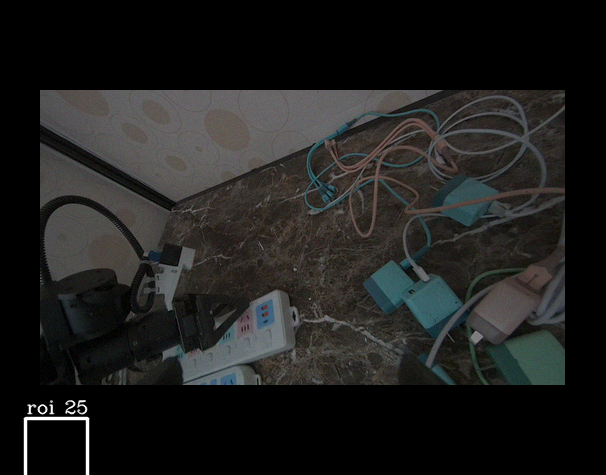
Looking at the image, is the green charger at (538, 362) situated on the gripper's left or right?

right

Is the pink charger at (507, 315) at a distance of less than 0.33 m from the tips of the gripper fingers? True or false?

true

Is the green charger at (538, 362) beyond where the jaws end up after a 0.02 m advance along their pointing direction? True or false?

true

